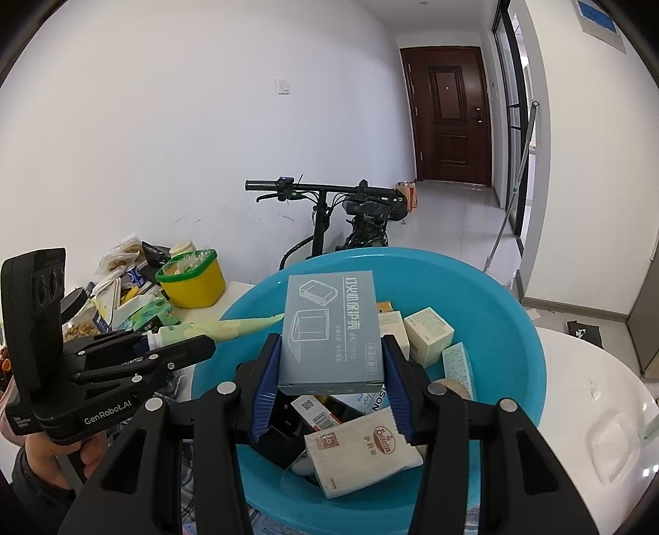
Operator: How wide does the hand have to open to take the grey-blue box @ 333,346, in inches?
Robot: 1.8 in
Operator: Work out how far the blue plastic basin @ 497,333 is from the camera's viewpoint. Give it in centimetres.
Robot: 22.2 cm
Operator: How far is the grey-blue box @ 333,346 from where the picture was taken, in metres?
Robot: 0.109 m
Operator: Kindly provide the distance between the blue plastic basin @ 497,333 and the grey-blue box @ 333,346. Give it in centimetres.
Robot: 21.4 cm
